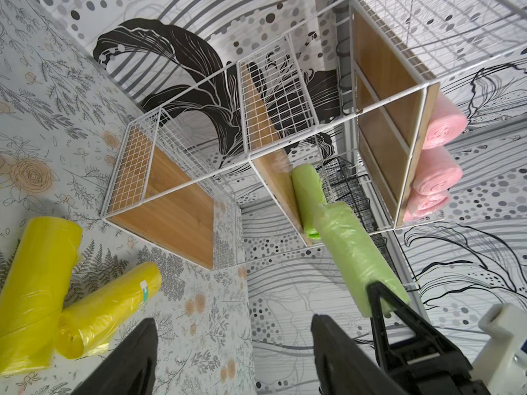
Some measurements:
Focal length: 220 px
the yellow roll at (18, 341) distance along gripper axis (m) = 0.053
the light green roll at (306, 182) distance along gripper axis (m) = 0.326
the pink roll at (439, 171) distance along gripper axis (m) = 0.200
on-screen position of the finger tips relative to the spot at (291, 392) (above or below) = above
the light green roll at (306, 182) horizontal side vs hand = right
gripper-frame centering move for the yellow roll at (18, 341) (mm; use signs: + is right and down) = (-179, 95)
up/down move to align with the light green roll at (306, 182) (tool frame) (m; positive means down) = 0.075
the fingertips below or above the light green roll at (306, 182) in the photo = below
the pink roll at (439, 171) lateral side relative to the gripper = right
